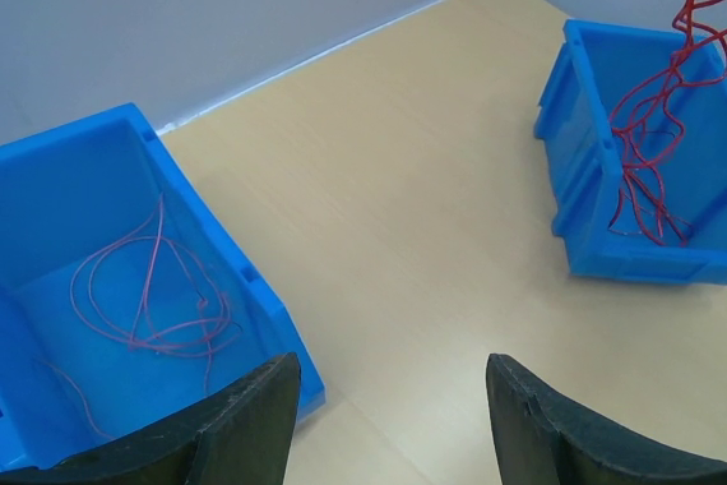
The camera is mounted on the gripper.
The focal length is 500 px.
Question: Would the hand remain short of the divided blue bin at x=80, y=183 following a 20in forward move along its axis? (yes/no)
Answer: no

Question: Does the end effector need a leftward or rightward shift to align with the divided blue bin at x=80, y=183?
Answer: The side of the gripper that the divided blue bin at x=80, y=183 is on is the left.

